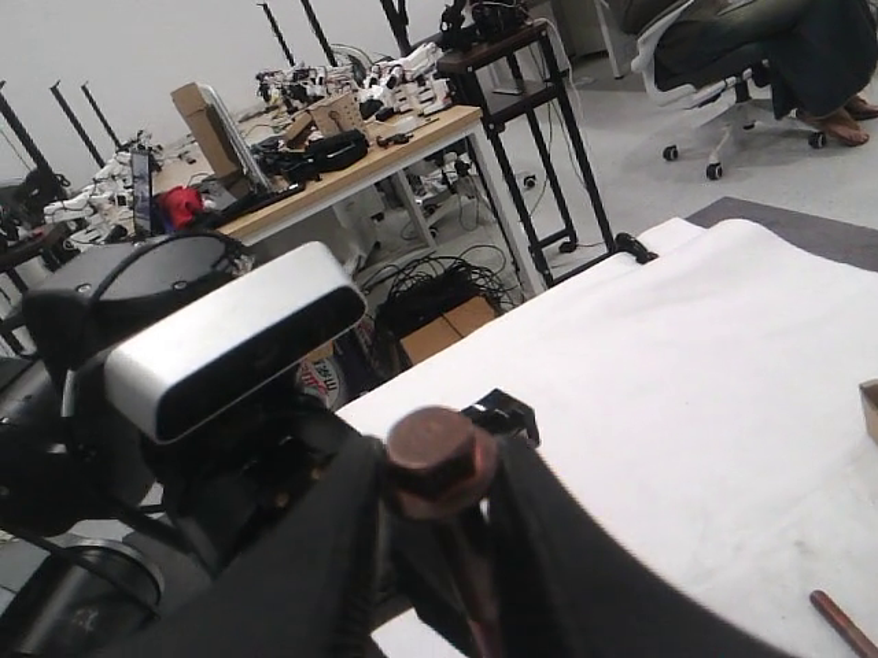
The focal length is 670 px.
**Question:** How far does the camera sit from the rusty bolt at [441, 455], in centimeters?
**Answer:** 10.4cm

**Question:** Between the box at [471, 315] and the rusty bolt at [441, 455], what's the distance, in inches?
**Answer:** 77.1in

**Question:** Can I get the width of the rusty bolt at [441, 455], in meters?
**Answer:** 0.017m

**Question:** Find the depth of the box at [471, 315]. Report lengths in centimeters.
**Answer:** 206.0cm

